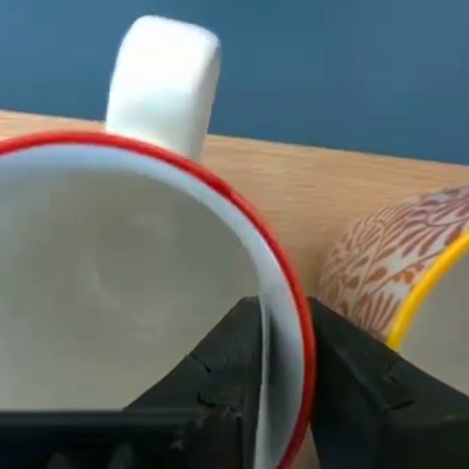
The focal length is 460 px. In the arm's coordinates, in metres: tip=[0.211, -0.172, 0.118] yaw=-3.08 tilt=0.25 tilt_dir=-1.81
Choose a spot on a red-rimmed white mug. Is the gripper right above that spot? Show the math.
Red-rimmed white mug: at (72, 283)
Spot straight below the gripper: (279, 316)
Gap right in the image ≈ -0.060 m
Gap up in the image ≈ 0.000 m
Image right, in the arm's axes = (cos(yaw), sin(yaw)) = (cos(-3.08), sin(-3.08)) = (-0.998, -0.062)
Image up, in the arm's axes = (-sin(yaw), cos(yaw)) = (0.062, -0.998)
Move = gap right × image right + gap up × image up = -0.060 × (-0.998, -0.062) + 0.000 × (0.062, -0.998) = (0.060, 0.004) m
Goal = tip + move = (0.211, -0.172) + (0.060, 0.004) = (0.271, -0.168) m
Distance to move = √(0.060² + 0.004²) = 0.060 m
Lined up (within 0.02 m)? 0.060 ≥ 0.02, so no
